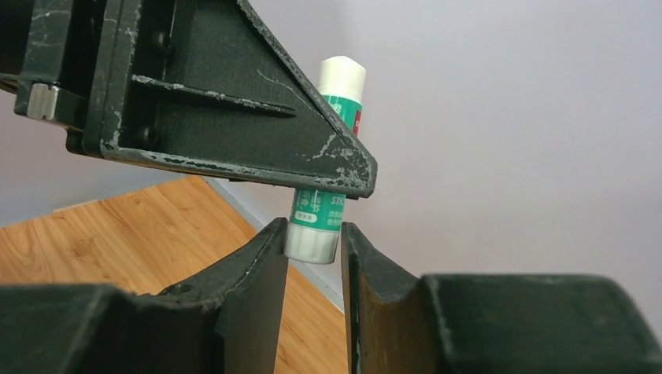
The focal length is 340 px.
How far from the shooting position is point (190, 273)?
57.2cm

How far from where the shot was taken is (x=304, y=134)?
0.363ft

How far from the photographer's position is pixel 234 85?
0.108 metres

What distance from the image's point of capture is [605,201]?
1.168 ft

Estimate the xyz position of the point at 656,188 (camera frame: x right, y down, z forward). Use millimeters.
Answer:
(317, 2, 329)

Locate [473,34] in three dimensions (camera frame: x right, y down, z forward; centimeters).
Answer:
(16.6, -17.9, 39.3)

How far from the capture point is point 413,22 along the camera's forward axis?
0.431m

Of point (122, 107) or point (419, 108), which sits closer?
point (122, 107)

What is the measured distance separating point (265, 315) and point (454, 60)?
40.4cm

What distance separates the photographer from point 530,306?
0.106 ft

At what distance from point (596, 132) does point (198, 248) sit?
0.609 m

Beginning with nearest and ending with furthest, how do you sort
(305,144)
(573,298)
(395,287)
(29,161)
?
(573,298)
(395,287)
(305,144)
(29,161)

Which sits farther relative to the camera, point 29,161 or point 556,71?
point 29,161

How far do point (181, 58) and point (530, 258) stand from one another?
44.5cm

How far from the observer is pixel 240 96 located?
4.27 inches

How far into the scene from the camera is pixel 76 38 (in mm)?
93

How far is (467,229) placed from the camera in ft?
1.494

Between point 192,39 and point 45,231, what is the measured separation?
2.075 feet

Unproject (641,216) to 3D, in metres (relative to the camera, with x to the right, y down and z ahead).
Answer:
(0.313, 0.030, 0.341)

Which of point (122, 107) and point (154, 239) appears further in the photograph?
point (154, 239)

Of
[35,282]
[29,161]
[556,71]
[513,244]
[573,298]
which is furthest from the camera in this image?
[29,161]

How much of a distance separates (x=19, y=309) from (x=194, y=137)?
0.265ft

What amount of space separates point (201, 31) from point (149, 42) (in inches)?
0.66
